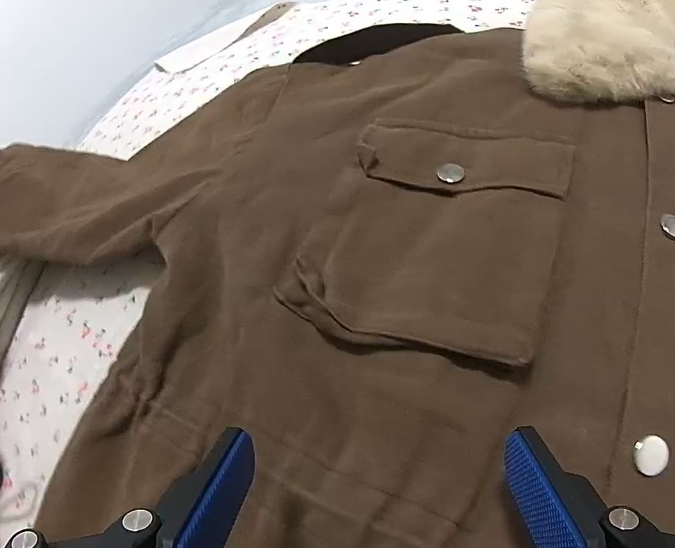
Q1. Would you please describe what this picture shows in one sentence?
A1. A brown coat with a cream furry trim, a flap pocket and shiny snap buttons lies spread on white floral fabric, with two blue-padded gripper fingers in the foreground.

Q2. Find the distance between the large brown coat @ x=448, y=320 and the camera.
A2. ~15.5 cm

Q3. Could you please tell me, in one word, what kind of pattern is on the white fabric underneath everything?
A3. Floral

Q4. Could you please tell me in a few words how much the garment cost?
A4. Sorry, the photo can't show that.

